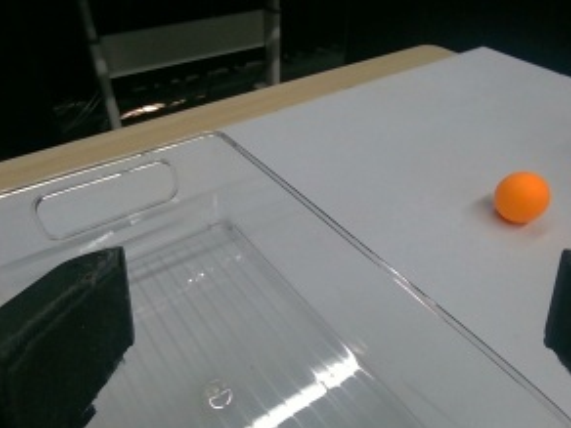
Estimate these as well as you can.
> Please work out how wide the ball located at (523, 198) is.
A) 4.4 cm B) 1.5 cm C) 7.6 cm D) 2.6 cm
A
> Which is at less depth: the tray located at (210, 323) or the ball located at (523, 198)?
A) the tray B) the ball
A
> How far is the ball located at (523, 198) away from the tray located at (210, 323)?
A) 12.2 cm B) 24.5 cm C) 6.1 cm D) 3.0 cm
B
